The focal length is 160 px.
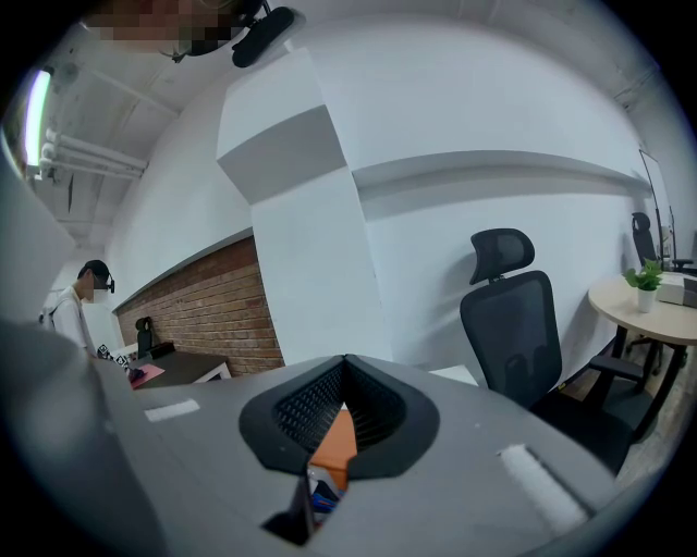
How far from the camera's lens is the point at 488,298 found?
0.468m

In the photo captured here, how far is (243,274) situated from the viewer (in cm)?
83.1

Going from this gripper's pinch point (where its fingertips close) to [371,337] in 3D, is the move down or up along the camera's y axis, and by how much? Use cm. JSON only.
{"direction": "down", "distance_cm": 15.5}

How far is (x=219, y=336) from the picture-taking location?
0.915m

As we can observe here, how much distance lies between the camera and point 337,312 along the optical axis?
53.6cm

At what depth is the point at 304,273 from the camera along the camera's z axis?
54.8 cm

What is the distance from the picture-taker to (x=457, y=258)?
0.622 meters

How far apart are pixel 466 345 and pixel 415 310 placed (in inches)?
12.60

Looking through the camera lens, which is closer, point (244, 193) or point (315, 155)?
point (315, 155)

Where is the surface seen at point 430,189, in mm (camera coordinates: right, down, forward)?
(356, -366, 619)

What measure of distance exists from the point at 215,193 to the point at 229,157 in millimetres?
404

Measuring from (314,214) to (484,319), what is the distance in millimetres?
664

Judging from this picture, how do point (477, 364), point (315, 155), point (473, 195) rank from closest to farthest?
point (315, 155)
point (473, 195)
point (477, 364)

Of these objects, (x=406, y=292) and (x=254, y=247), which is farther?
(x=254, y=247)

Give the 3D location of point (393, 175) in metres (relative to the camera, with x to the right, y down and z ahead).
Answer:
(0.185, -0.403, 0.597)

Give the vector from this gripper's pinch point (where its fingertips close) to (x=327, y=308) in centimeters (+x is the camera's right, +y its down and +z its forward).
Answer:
(-6.3, 6.0, 43.5)

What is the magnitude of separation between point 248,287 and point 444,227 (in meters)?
1.018

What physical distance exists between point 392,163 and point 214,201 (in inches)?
34.55

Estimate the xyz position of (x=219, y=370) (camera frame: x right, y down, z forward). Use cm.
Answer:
(-85.5, 63.8, 83.5)

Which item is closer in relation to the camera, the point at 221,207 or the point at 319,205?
the point at 319,205

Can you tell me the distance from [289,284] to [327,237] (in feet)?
0.701

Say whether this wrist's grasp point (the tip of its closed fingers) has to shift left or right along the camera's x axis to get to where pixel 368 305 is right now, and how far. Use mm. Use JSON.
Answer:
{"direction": "right", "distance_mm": 72}

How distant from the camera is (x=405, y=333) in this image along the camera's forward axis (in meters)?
0.688

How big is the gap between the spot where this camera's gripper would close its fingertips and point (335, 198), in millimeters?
504

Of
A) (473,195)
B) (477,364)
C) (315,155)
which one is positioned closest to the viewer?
(315,155)

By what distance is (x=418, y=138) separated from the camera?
1.517 feet

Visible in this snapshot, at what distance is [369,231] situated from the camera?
0.682 m
